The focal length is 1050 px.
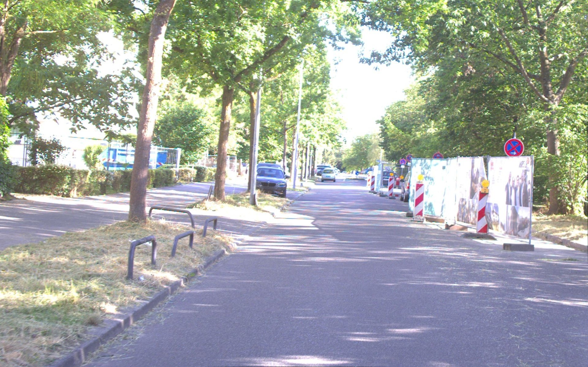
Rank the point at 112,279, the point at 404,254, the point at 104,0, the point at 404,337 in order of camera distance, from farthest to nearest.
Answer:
the point at 104,0
the point at 404,254
the point at 112,279
the point at 404,337

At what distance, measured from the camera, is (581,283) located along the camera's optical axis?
1548 cm

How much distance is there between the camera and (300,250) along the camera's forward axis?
1925 centimetres

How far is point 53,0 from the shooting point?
86.1 ft

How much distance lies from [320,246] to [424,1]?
502 inches

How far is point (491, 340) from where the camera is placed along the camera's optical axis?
9571 millimetres

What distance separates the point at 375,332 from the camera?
9824 millimetres

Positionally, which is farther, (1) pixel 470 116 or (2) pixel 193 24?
(1) pixel 470 116

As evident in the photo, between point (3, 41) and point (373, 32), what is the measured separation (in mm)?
18306

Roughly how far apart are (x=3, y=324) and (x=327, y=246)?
1268 cm

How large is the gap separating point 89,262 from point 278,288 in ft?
8.02

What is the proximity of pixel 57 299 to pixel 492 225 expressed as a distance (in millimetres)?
16902

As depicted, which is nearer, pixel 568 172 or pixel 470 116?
pixel 568 172

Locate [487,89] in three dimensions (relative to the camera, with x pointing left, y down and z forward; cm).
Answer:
(-925, -426, 4979)

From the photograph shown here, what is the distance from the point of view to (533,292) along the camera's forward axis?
13.7 meters

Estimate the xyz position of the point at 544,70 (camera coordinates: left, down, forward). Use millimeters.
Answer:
(-10156, -4370, 42229)

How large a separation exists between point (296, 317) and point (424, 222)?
67.3 ft

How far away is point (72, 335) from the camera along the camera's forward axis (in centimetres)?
834

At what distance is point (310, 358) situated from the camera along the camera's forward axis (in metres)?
8.58

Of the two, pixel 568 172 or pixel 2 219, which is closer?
pixel 2 219

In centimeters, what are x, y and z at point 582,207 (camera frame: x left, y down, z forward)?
(-979, 93, 3542)

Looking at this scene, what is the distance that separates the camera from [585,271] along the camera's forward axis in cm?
1757

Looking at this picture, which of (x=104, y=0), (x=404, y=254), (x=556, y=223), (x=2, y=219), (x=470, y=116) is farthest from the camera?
(x=470, y=116)
